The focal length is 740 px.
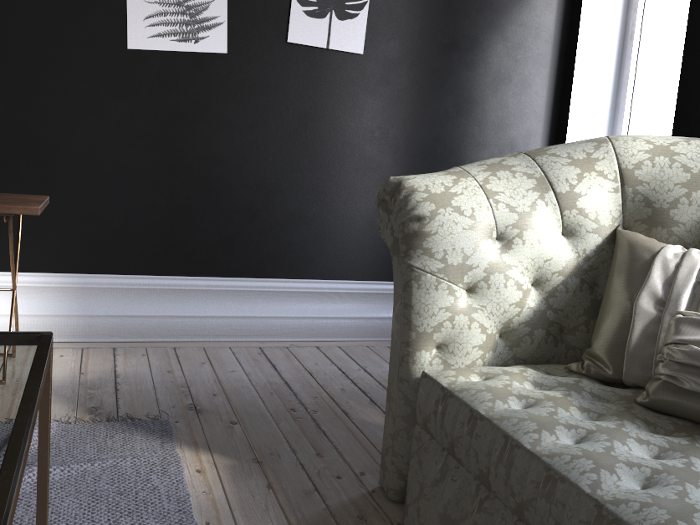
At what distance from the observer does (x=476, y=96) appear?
408 cm

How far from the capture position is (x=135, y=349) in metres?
3.52

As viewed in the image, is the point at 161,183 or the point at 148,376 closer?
the point at 148,376

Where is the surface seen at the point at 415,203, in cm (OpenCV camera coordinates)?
(19, -17, 214)

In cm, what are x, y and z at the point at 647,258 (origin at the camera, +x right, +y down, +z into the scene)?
(82, -1, 204)

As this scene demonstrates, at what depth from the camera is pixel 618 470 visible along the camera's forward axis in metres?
1.40

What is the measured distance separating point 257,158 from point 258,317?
2.68 ft

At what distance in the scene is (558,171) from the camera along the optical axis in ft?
7.34

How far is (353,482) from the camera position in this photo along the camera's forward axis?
2273mm

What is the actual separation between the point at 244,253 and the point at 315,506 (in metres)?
1.91

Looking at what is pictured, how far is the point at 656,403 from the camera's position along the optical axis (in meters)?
1.71

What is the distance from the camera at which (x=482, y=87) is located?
4078 mm

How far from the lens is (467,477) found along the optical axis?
1.77 m

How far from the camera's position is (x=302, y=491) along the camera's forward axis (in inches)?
86.0

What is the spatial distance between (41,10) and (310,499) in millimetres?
2523

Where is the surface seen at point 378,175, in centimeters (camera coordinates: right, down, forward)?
(15, -46, 397)

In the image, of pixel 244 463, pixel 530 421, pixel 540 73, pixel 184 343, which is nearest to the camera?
pixel 530 421

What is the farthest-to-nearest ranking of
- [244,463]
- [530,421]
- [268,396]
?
[268,396]
[244,463]
[530,421]

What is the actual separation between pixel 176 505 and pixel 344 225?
2155 mm

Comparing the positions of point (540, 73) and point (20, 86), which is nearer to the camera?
point (20, 86)

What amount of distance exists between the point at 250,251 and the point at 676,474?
2.73m

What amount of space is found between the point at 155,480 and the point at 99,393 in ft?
2.73

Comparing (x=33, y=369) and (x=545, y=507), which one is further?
(x=545, y=507)
